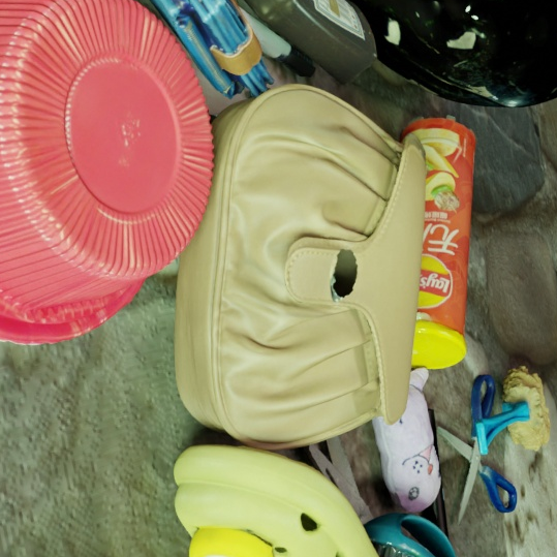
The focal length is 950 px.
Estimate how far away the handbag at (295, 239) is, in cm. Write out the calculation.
Opposite edges: (311, 85), (277, 449)
Physical size across the line of sight ≈ 21.1 cm
Size in the image = √((311 - 277)² + (449 - 85)²) = 366 px
Depth = focal length · physical size / size in the image = 950 · 21.1 / 366 = 54.8 cm
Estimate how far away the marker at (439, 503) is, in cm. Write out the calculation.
Opposite edges: (430, 407), (445, 535)
Physical size across the line of sight ≈ 10.4 cm
Size in the image = √((445 - 430)² + (535 - 407)²) = 129 px
Depth = focal length · physical size / size in the image = 950 · 10.4 / 129 = 76.6 cm
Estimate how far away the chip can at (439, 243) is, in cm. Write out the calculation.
Opposite edges: (437, 117), (447, 368)
Physical size across the line of sight ≈ 21.1 cm
Size in the image = √((447 - 437)² + (368 - 117)²) = 251 px
Depth = focal length · physical size / size in the image = 950 · 21.1 / 251 = 79.9 cm
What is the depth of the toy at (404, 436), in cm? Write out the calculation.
Opposite edges: (411, 371), (426, 508)
Physical size across the line of sight ≈ 10.7 cm
Size in the image = √((426 - 411)² + (508 - 371)²) = 138 px
Depth = focal length · physical size / size in the image = 950 · 10.7 / 138 = 73.7 cm
